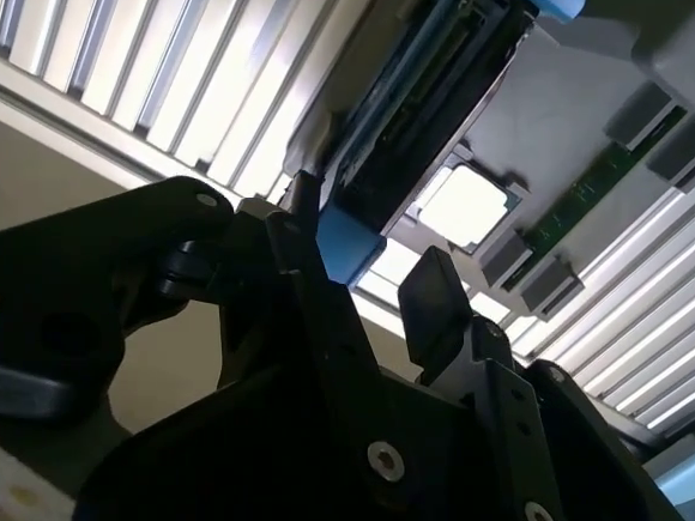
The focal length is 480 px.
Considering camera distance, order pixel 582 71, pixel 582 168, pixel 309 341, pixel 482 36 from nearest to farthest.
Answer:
1. pixel 309 341
2. pixel 482 36
3. pixel 582 71
4. pixel 582 168

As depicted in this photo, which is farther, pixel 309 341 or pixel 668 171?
pixel 668 171

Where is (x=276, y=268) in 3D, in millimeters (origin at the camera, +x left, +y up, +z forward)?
(15, -2, 99)

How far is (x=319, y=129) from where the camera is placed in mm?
268

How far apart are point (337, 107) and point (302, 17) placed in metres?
0.050

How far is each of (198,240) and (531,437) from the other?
74 mm

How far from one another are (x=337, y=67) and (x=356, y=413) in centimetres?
22.8

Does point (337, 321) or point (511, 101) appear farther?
point (511, 101)

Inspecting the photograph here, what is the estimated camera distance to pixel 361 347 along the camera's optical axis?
8.5cm

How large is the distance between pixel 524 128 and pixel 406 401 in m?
0.225

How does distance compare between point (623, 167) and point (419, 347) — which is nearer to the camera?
point (419, 347)

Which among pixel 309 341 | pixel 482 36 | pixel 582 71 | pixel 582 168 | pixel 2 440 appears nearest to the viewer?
pixel 2 440

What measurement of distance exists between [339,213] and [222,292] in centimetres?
4.5

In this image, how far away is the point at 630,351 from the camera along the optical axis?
0.360m

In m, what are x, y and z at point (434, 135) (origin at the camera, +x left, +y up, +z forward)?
(-0.023, 0.033, 0.126)

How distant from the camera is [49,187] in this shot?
0.312 m

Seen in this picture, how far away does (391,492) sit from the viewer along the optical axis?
63 millimetres

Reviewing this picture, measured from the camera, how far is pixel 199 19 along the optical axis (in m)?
0.253

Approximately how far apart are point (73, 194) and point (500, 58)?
296 millimetres

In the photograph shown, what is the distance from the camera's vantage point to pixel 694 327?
344mm

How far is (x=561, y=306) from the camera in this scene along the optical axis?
1.002 ft

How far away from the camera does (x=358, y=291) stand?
34.2cm

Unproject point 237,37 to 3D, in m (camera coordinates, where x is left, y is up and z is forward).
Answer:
(0.060, 0.122, 0.257)
